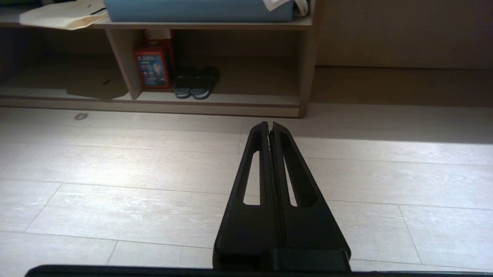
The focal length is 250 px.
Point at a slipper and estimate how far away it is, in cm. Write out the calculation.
Location: (208, 76)
Endpoints: (195, 77), (213, 87)
Apparent size = √((213 − 195)² + (87 − 77)²) = 21 px
Actual size ≈ 10.7 cm
Distance = focal length × actual size / apparent size = 250 × 10.7 / 21 = 127.4 cm
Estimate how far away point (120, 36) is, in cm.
104.8
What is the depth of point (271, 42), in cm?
143.8
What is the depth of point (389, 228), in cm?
78.4
